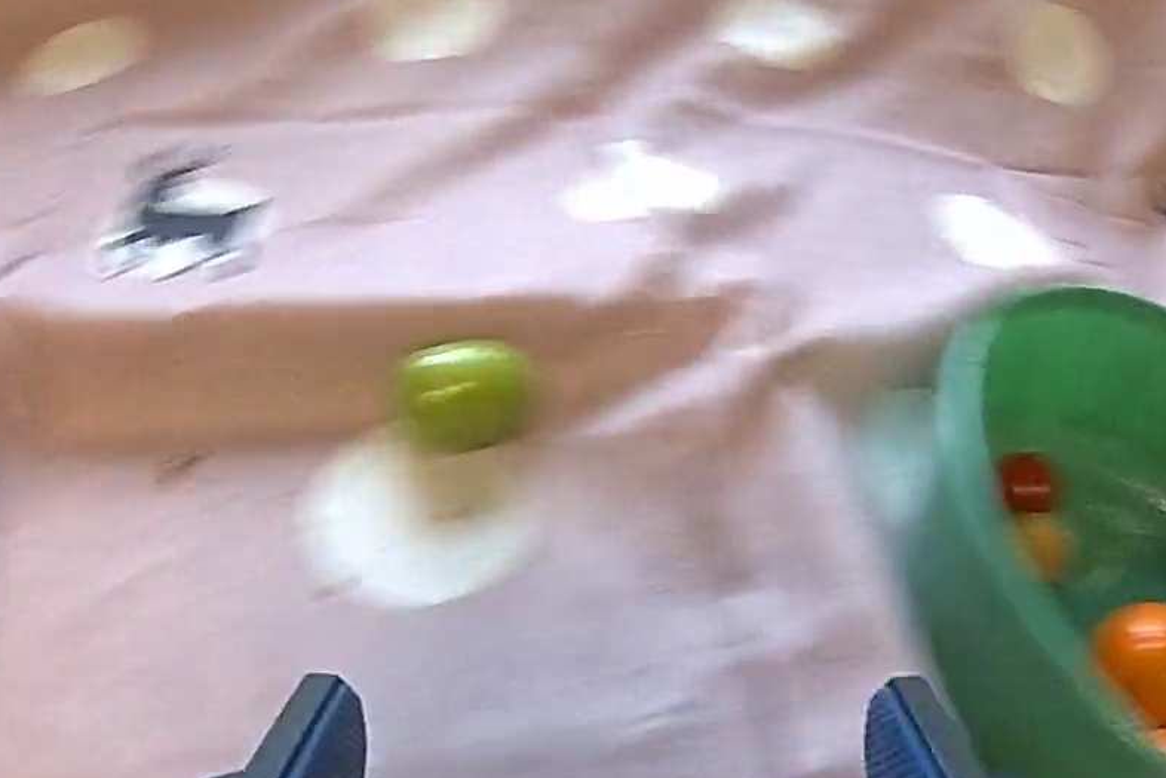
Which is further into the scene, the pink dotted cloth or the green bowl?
The pink dotted cloth

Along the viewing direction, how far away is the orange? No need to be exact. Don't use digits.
Nine inches

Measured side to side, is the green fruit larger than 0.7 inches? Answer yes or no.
Yes

